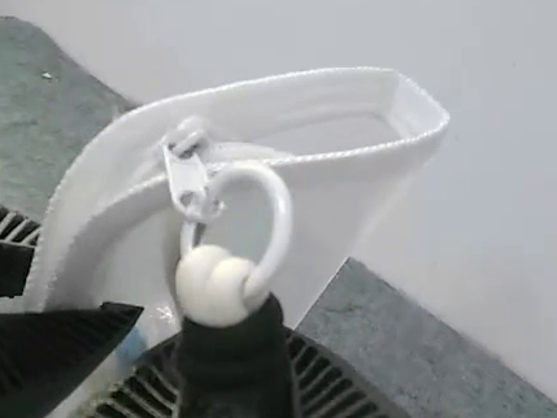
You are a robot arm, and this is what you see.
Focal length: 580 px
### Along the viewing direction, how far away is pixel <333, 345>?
39.0 cm

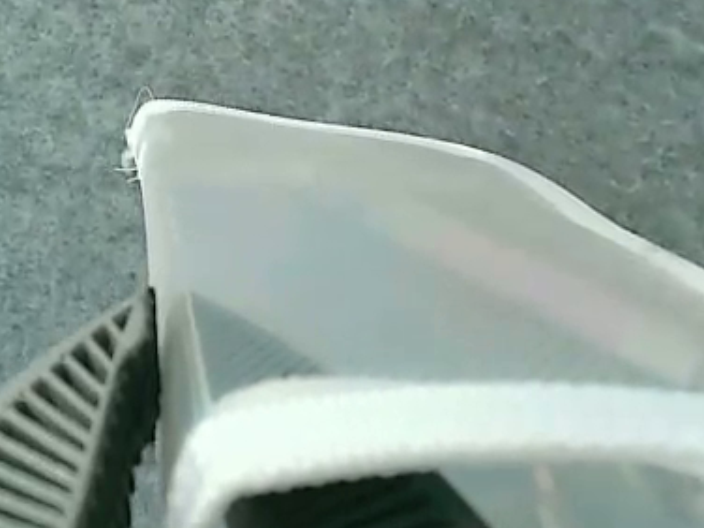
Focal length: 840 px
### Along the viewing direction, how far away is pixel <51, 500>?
8.8 cm

